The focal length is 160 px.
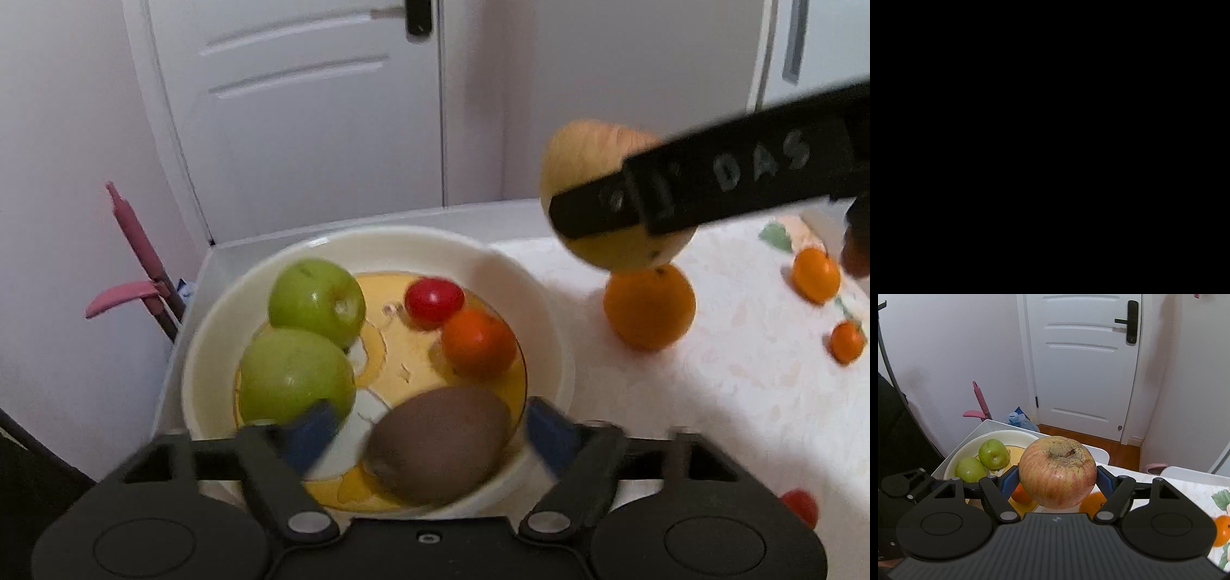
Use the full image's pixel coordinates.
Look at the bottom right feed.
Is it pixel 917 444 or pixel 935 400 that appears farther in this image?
pixel 935 400

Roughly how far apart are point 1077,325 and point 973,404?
804 millimetres

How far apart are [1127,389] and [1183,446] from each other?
0.66 metres

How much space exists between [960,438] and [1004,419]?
41.9 centimetres

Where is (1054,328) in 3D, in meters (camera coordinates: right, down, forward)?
(-0.010, -0.677, 0.962)

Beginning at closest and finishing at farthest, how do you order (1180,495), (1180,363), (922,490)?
(1180,495), (922,490), (1180,363)

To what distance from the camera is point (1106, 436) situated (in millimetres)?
1386

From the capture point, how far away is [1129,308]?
26.81 inches

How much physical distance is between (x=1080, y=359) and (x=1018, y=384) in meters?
0.51

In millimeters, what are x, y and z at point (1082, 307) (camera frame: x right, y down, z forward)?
(169, -748, 801)

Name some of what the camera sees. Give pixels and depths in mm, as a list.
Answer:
- white door (1082,366): 1067 mm
- bowl (1019,436): 317 mm
- large red-yellow apple (1057,471): 110 mm

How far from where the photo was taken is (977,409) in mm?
885

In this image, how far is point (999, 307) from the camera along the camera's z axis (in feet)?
2.51

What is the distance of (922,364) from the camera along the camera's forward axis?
18.95 inches

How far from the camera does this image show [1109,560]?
3.4 cm

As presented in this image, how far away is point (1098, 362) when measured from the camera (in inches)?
39.47

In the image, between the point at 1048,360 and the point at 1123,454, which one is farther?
the point at 1123,454

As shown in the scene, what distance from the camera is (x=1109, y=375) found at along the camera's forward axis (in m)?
1.03
